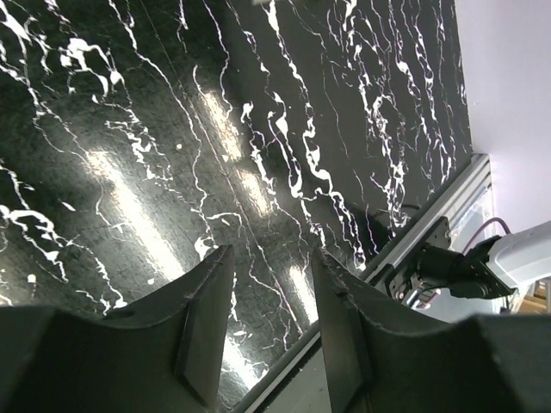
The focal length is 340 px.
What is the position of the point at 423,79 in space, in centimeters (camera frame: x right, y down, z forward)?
(23.2, -20.6, 52.8)

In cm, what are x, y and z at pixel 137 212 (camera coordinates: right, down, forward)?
(-12.1, 0.3, 29.0)

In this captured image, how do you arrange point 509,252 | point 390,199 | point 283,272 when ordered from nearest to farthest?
point 283,272 → point 509,252 → point 390,199

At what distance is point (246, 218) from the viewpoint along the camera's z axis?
36.1 cm

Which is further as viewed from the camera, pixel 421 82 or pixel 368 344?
pixel 421 82

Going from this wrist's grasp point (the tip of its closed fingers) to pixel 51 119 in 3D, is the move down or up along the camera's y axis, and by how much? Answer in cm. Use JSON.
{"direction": "up", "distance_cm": 8.5}

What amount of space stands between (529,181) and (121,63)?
30.86 inches

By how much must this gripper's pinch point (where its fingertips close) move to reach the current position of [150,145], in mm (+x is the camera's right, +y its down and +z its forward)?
(-107, -74, 139)

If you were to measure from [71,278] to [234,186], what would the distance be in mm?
165

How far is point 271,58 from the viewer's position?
350 mm

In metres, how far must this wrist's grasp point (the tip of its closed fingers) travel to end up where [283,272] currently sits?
0.262

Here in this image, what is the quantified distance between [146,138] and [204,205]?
0.082 m

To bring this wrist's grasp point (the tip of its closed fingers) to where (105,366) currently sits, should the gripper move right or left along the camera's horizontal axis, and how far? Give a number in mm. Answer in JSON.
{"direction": "left", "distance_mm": 23}

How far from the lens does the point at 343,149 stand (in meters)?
0.438

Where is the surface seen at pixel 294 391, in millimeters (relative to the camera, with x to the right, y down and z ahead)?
(23, 241, 443)

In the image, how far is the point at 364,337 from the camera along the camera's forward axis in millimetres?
68

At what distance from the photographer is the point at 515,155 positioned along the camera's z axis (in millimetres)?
683

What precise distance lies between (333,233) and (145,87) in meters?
0.286

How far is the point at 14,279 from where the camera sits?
0.242 metres

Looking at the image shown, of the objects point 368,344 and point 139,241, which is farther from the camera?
point 139,241

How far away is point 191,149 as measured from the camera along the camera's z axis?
312mm

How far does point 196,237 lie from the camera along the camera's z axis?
0.328 meters

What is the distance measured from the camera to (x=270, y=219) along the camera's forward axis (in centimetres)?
38.1

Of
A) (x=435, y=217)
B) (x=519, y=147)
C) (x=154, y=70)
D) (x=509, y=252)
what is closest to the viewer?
(x=154, y=70)

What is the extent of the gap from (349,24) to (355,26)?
0.012 m

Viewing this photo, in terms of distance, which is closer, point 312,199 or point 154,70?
point 154,70

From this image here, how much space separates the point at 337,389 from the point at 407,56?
51.9 cm
